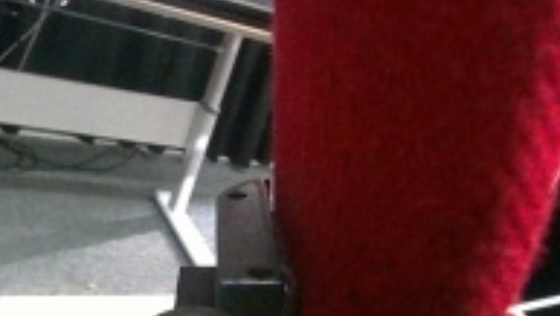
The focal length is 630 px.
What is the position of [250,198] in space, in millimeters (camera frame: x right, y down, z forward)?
(-5, 7, 106)

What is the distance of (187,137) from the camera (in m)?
1.933

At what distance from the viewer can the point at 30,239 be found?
1.589 meters

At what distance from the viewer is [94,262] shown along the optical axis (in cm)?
160.6

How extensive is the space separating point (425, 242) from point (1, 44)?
1937mm

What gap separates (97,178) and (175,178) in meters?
0.325

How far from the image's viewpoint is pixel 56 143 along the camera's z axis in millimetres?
2189

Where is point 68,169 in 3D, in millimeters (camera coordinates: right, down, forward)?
(-701, 39, 2036)

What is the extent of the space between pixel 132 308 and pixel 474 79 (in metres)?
0.536

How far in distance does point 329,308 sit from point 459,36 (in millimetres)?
33

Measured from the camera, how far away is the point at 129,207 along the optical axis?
6.435ft

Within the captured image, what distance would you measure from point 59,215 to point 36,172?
0.264 metres

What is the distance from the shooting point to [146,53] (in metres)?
2.076

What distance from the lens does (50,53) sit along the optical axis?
74.26 inches

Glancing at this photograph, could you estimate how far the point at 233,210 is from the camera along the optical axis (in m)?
0.099

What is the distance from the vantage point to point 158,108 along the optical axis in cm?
184.0

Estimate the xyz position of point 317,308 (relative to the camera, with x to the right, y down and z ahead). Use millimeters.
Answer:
(4, 18, 72)
